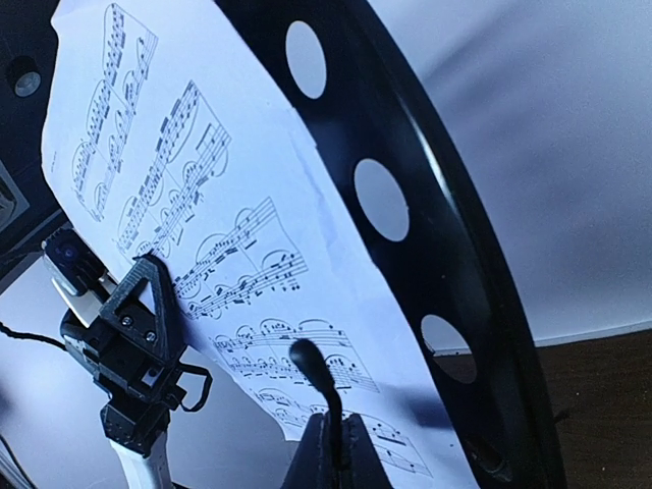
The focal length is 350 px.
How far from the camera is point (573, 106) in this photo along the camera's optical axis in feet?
1.319

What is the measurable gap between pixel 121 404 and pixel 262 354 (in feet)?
0.720

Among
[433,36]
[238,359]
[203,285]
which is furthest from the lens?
[433,36]

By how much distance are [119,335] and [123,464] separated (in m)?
0.241

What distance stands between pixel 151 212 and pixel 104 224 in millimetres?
60

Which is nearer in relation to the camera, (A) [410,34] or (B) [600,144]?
(B) [600,144]

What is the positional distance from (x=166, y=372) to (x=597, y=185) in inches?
24.75

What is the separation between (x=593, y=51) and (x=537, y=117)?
14.5cm

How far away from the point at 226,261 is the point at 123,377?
0.514 ft

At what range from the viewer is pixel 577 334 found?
62.5 cm

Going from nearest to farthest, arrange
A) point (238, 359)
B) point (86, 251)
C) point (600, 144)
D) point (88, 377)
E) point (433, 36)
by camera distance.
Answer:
1. point (238, 359)
2. point (86, 251)
3. point (600, 144)
4. point (433, 36)
5. point (88, 377)

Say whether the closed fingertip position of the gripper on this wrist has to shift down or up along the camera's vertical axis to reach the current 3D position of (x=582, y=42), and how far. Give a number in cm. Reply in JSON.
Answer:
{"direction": "up", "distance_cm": 33.1}

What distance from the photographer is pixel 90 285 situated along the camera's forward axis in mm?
236

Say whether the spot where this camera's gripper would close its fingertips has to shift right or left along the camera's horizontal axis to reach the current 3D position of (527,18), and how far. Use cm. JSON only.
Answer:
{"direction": "right", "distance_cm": 27.8}

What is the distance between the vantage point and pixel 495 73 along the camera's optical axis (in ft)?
1.487

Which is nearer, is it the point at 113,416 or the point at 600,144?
the point at 113,416

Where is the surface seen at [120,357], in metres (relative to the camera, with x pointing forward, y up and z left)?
(0.217, -0.086, 0.158)

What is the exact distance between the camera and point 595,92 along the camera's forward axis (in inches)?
14.33

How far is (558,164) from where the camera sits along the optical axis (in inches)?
18.61

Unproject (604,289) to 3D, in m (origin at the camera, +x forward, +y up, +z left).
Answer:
(0.526, -0.093, -0.537)

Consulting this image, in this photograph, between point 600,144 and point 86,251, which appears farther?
point 600,144

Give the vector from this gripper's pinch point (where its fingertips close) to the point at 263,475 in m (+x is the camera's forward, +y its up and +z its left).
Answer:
(0.617, -0.520, 0.168)

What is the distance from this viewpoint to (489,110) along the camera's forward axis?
500mm

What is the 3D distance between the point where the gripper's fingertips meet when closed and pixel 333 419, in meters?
0.010

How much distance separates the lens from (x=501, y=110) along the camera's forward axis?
48.6 cm

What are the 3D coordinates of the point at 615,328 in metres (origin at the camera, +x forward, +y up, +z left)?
(0.541, -0.182, -0.602)

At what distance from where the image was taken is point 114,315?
211 mm
